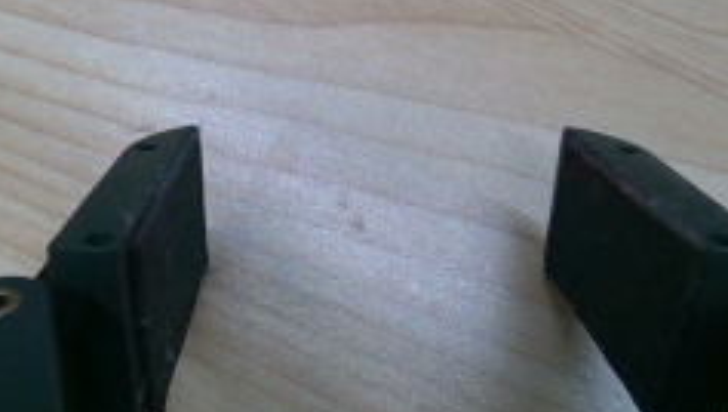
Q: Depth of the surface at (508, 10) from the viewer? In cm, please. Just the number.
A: 13.5
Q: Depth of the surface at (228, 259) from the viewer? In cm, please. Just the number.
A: 10.9
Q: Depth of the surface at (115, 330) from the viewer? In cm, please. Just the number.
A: 6.6
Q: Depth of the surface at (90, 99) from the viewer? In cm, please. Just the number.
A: 12.0
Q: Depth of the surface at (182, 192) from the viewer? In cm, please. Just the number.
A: 8.4
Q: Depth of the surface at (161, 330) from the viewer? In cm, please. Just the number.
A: 7.5
